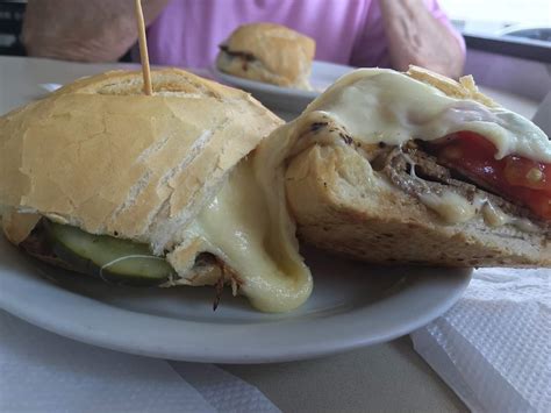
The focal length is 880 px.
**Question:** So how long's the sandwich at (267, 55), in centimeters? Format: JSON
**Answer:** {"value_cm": 11.7}

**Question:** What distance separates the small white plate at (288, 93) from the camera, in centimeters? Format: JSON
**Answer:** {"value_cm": 96.2}

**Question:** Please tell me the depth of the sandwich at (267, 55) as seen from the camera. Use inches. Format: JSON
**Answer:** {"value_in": 43.9}

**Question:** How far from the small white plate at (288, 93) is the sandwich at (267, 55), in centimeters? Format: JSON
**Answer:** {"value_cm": 17.0}

